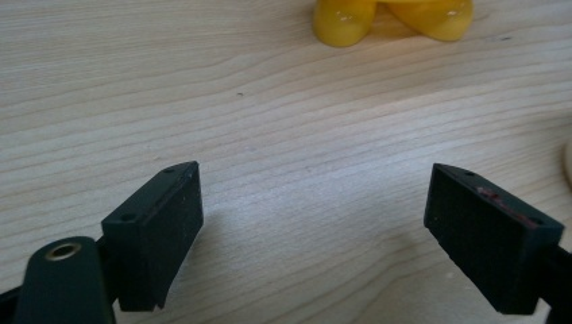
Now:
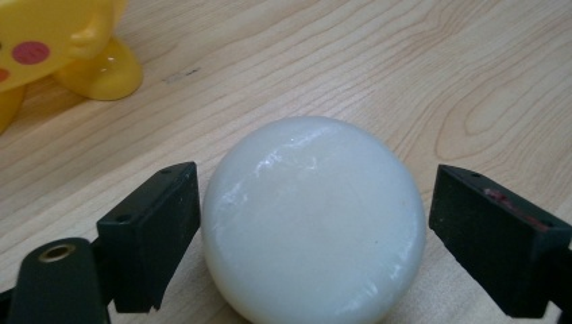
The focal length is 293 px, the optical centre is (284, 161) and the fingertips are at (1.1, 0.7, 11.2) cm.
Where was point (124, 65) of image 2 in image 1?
[468, 14]
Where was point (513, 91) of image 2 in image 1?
out of view
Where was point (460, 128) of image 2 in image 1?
out of view
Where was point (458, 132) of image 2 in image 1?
out of view
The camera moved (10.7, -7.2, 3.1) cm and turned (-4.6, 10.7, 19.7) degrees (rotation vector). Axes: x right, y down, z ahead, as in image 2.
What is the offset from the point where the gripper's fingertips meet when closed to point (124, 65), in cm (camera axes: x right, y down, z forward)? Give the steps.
In image 1: (468, 14)
Lens distortion: small
With the camera's turn undone = (468, 14) rotated by (4.6, -10.7, -19.7) degrees = (347, -47)
Shift in x = 347 - 124 = 223 px
Pixels from centre = 347 - 284 = 63 px
Depth = (focal length * move right - pixels from centre * move ahead) / shift = (293 * 10.7 - 63 * 3.1) / 223 = (3135.1 - 195.3) / 223 = 2939.8 / 223 = 13.2 cm
Right of the camera = (x - centre x) * depth / focal length = (124 - 284) * 13.2 / 293 = -7.2 cm
Down from the camera = (y - centre y) * depth / focal length = (65 - 161) * 13.2 / 293 = -4.3 cm
From the fingertips = (right, down, depth) - fingertips = (-7.2, -4.3, 13.2) - (1.1, 0.7, 11.2) = (-8.3, -5.0, 2.0) cm
Would closing now pinch that exact spot? no
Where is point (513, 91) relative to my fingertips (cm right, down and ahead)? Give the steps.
In image 1: out of view, so can't triangulate
Depth ~ 14.9 cm
Right of the camera ~ 11.8 cm
Down from the camera ~ -3.6 cm
From the fingertips = (right, down, depth) - fingertips = (11.8, -3.6, 14.9) - (1.1, 0.7, 11.2) = (10.7, -4.3, 3.7) cm
Would closing now pinch that exact spot? no
